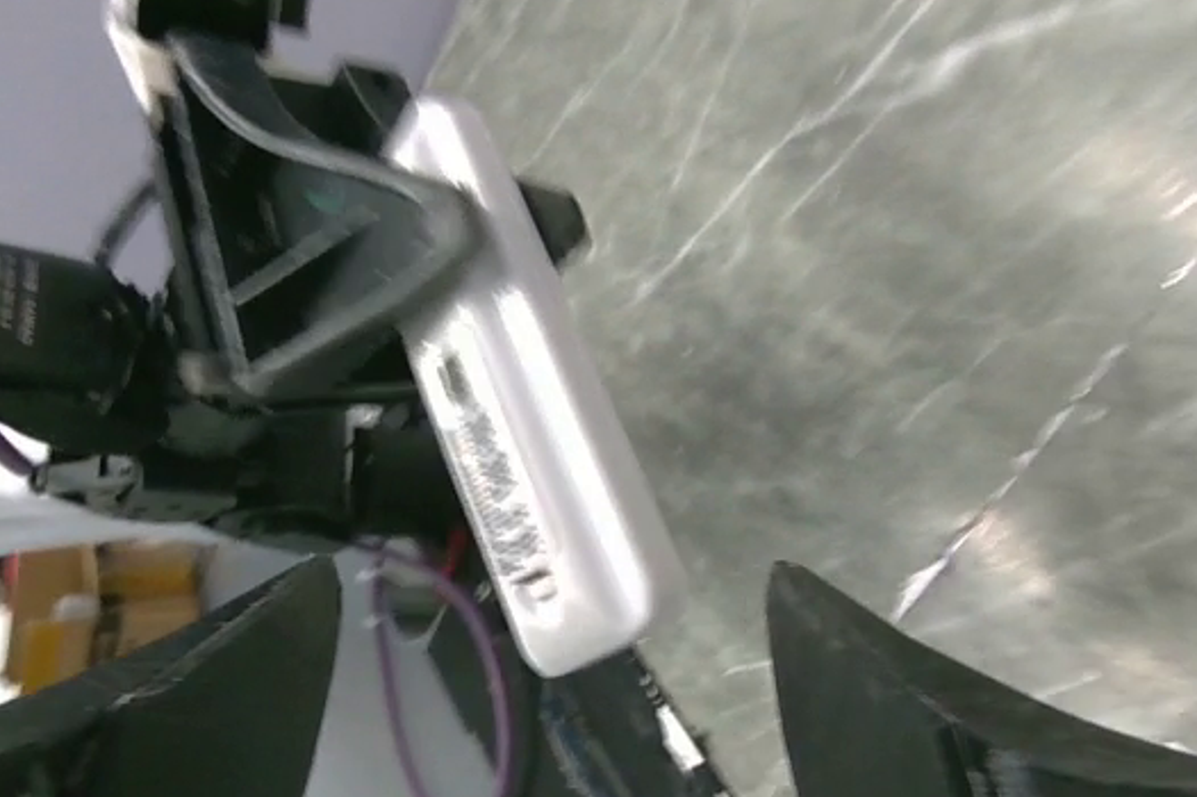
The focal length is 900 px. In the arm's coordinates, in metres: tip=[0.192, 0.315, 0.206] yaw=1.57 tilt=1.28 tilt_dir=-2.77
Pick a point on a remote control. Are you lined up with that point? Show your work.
Remote control: at (522, 465)
Spot straight below the gripper: (1060, 625)
Gap right in the image ≈ -0.030 m
Gap up in the image ≈ 0.027 m
Image right, in the arm's axes = (cos(yaw), sin(yaw)) = (cos(1.57), sin(1.57)) = (0.001, 1.000)
Image up, in the arm's axes = (-sin(yaw), cos(yaw)) = (-1.000, 0.001)
Move = gap right * image right + gap up * image up = -0.030 * (0.001, 1.000) + 0.027 * (-1.000, 0.001) = (-0.027, -0.030) m
New position = tip + move = (0.192, 0.315) + (-0.027, -0.030) = (0.165, 0.285) m
Distance to move = sqrt((-0.027)^2 + (-0.030)^2) = 0.040 m
Lined up (within 0.02 m)? 0.040 >= 0.02, so no
